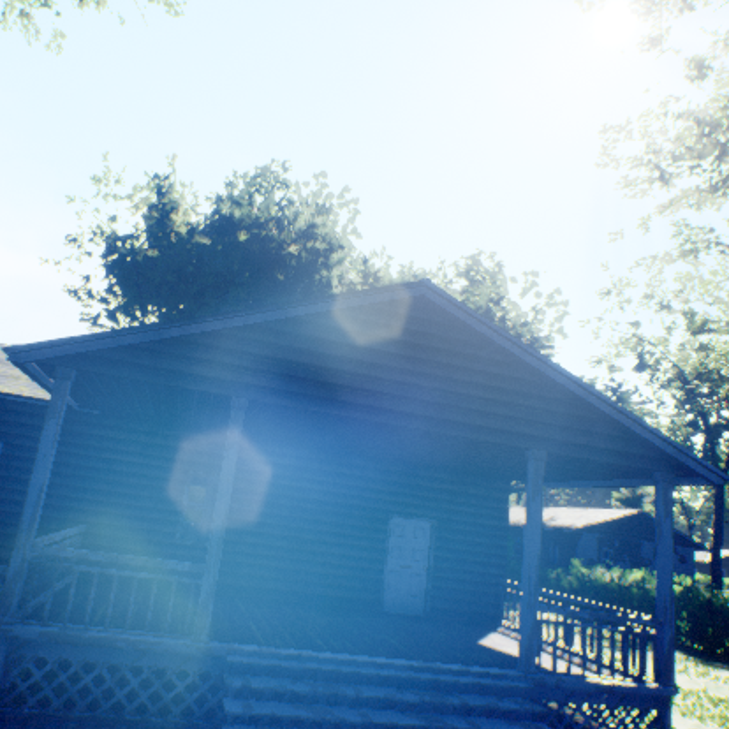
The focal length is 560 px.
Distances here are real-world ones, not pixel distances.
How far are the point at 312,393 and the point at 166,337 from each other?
2350 millimetres

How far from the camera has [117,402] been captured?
10067mm

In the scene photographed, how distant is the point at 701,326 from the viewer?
141 ft

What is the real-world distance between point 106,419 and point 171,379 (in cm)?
521

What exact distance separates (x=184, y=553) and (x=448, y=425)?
6831mm

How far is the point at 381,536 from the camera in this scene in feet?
44.5

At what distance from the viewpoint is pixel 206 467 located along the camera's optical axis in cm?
1260

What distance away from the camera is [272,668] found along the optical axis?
7.63 m

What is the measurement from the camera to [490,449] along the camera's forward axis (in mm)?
10218

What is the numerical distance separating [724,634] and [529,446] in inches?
686

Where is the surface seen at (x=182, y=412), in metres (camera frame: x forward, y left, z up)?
(10.37, 3.49, -0.94)

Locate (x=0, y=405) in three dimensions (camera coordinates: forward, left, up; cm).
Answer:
(1150, 795, -92)

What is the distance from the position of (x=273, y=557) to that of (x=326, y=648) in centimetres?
437

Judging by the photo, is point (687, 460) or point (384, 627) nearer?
point (687, 460)

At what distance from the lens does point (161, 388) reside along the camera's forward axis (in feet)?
27.0

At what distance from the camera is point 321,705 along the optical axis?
7.18 metres

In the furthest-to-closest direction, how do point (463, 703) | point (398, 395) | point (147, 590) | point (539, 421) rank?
point (147, 590)
point (539, 421)
point (398, 395)
point (463, 703)

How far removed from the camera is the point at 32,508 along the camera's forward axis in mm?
7033

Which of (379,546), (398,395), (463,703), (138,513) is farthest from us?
(379,546)

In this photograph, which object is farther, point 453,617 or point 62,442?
point 453,617

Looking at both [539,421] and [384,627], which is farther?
[384,627]

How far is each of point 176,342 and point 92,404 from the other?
3793 mm

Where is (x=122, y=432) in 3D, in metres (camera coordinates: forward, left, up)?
(12.18, 5.50, -1.55)
